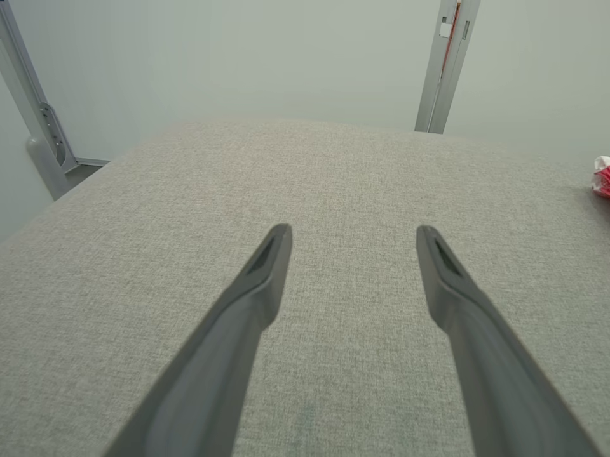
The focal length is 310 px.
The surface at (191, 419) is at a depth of 6 cm.
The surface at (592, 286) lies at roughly 20 cm from the camera.
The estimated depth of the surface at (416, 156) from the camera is 35 cm.
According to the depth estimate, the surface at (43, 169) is 71 cm from the camera.
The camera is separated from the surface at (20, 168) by 66 cm.
